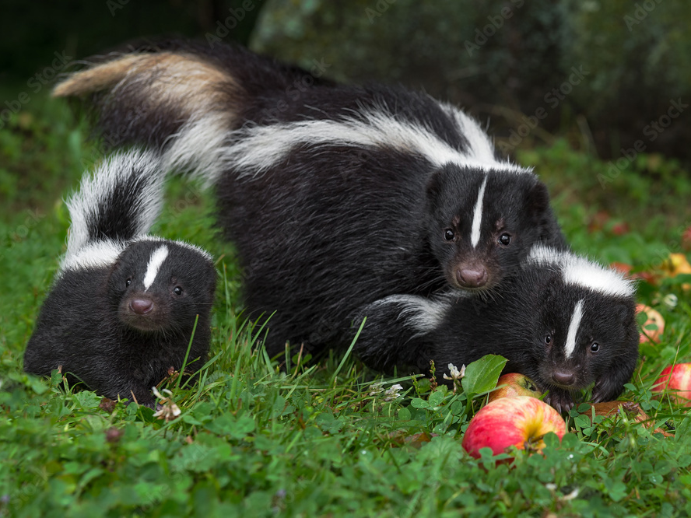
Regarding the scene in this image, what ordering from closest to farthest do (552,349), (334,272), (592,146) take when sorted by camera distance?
(552,349)
(334,272)
(592,146)

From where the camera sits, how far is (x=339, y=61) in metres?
7.80

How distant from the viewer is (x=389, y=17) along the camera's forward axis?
781 cm

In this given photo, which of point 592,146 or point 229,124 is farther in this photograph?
point 592,146

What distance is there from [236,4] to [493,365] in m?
7.44

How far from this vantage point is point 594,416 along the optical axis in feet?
11.5

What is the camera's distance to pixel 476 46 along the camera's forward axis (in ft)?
25.7

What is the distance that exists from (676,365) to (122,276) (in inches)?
112

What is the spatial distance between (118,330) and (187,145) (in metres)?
1.41

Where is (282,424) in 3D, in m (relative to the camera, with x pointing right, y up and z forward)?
(-0.26, -0.67, 3.15)

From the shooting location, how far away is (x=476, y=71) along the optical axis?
7912 mm

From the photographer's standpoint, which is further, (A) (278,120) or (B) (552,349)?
(A) (278,120)

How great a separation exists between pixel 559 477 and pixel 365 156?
2096 millimetres

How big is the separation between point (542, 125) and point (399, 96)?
3982mm

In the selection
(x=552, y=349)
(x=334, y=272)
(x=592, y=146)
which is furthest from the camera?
(x=592, y=146)

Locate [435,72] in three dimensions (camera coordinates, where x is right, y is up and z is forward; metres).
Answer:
(0.92, 1.92, 7.95)

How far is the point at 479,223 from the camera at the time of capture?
377cm

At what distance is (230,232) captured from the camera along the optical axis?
15.0 ft

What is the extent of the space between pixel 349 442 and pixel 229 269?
2.18 m

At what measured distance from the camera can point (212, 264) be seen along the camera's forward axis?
12.8 ft

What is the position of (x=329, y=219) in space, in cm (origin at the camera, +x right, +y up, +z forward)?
(-9, 22, 426)

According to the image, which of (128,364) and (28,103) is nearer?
(128,364)

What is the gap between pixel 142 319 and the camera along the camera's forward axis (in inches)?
136
